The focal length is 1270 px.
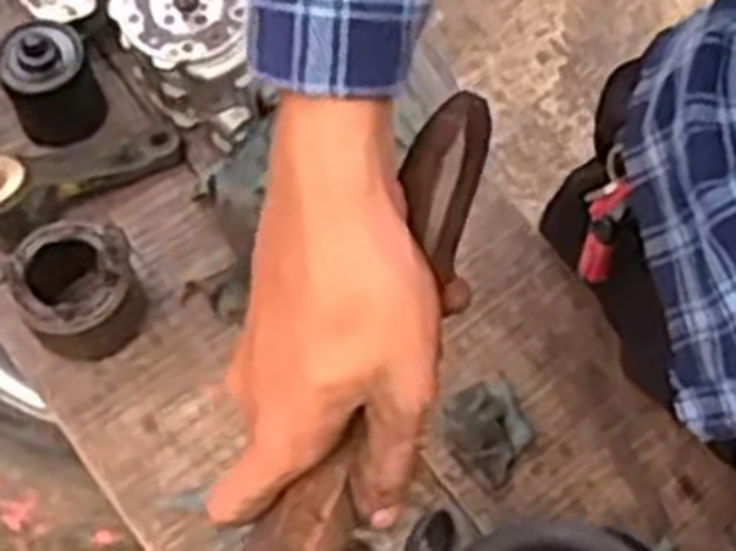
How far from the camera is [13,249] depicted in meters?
0.880

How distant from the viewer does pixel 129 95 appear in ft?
3.154

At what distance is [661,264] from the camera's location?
21.29 inches

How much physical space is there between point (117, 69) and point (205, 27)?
0.369 ft

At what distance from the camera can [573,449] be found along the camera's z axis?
861 mm

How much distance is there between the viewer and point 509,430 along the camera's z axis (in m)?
0.864

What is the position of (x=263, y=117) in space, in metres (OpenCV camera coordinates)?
(-0.075, -0.114, 0.926)

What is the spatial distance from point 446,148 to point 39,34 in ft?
1.709

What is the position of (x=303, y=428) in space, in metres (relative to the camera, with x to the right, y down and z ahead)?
(-0.020, 0.050, 0.425)

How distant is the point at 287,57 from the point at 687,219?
0.654 feet

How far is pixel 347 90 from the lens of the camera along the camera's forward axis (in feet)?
1.283

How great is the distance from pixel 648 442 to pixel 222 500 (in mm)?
469

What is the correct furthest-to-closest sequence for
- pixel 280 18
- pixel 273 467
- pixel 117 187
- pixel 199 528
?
pixel 117 187
pixel 199 528
pixel 273 467
pixel 280 18

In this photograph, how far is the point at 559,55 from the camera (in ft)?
5.038

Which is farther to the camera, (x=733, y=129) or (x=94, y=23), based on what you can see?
(x=94, y=23)

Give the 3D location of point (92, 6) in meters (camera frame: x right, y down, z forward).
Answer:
(-0.206, -0.203, 0.978)

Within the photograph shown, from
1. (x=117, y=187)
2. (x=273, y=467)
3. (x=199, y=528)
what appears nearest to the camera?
(x=273, y=467)

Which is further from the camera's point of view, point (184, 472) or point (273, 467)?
point (184, 472)

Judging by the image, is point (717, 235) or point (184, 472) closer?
point (717, 235)

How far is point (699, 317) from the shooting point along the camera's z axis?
51.1cm

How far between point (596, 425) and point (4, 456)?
47.5cm

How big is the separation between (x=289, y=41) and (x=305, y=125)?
0.087ft

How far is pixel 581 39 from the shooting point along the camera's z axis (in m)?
1.538
